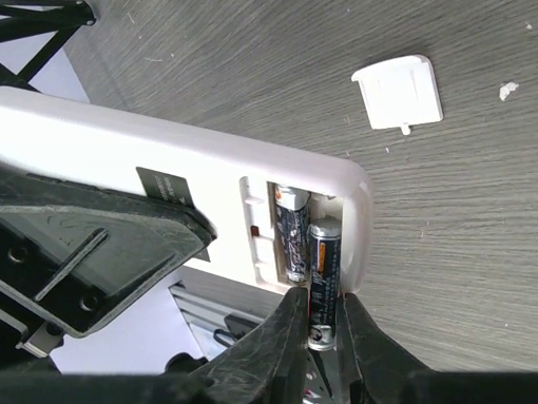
> Could you estimate how far the thin dark battery seen at (326, 227) is from the camera?
5.1 in
